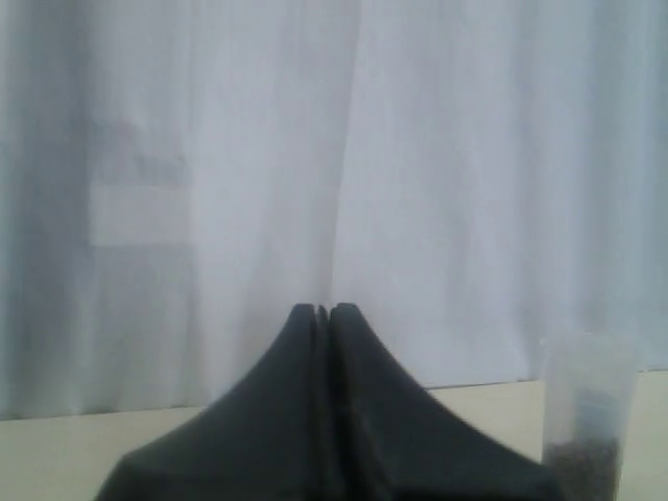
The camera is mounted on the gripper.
- closest to cam between the spot at pixel (161, 95) and the spot at pixel (234, 406)?
- The spot at pixel (234, 406)
- Give the depth of the spot at pixel (350, 418) relative to the camera.
- 7.2 centimetres
- Tell me which of the spot at pixel (122, 281) and the spot at pixel (562, 416) is more distant from the lens.
- The spot at pixel (122, 281)
- Q: distance between the spot at pixel (33, 449) and the spot at pixel (350, 418)?
- 63.0 centimetres
